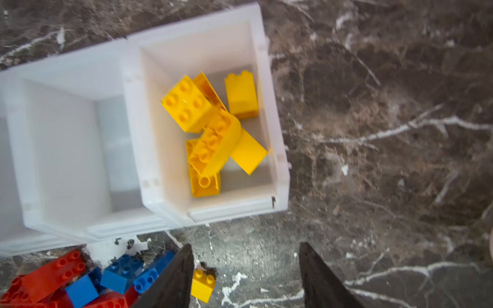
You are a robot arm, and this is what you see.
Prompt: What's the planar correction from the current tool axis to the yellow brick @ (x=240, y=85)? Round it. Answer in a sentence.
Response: To center the yellow brick @ (x=240, y=85) on the tool axis, the gripper moves 1 centimeter left and 7 centimeters up.

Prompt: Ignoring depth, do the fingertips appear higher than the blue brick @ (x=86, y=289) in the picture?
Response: Yep.

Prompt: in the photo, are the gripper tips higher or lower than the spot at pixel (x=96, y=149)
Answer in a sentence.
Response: In the photo, the gripper tips appear lower than the spot at pixel (x=96, y=149).

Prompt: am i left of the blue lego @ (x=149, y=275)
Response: nope

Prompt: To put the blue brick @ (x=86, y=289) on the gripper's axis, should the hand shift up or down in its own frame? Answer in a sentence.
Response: In the gripper's frame, pointing straight at the blue brick @ (x=86, y=289) requires the gripper to move down.

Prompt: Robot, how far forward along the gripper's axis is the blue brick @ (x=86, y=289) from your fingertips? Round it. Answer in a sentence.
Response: Moving straight along its axis, the tool tip reaches the level of the blue brick @ (x=86, y=289) after 7 centimeters.

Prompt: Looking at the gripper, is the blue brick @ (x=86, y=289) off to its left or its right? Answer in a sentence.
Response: The blue brick @ (x=86, y=289) is positioned to the gripper's left.

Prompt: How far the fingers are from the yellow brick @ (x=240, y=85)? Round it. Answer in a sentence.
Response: From the fingertips, the distance to the yellow brick @ (x=240, y=85) comes to 15 centimeters.

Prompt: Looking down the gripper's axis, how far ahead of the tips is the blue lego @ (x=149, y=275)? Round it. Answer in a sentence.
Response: The approach-axis offset between the TCP and the blue lego @ (x=149, y=275) is 6 centimeters.

